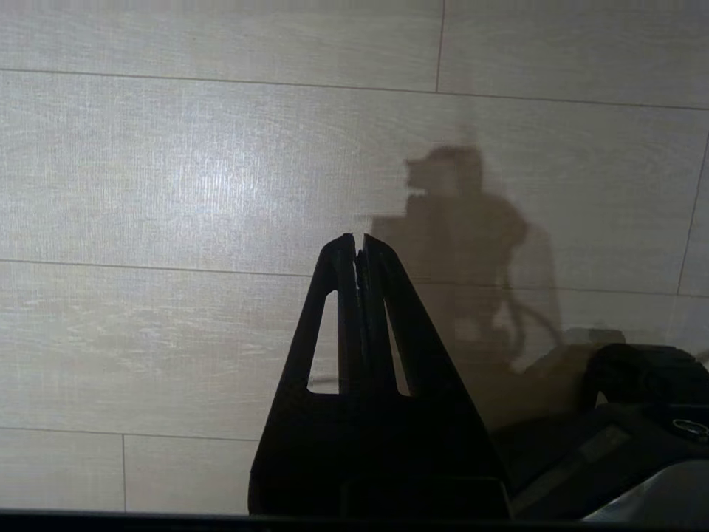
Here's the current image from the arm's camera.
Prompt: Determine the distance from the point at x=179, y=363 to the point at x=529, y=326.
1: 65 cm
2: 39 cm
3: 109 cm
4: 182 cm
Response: 2

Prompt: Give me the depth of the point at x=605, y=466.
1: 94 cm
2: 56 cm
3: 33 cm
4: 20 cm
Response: 3

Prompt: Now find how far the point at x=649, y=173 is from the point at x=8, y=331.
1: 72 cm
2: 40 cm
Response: 1

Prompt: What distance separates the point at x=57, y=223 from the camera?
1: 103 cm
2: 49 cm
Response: 2

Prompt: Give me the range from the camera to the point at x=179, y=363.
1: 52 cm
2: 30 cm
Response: 1

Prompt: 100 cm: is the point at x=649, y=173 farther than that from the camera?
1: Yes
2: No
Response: 2

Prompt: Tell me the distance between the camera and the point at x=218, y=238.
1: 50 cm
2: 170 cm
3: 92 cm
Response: 1

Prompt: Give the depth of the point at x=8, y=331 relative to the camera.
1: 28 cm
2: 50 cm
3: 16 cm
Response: 2

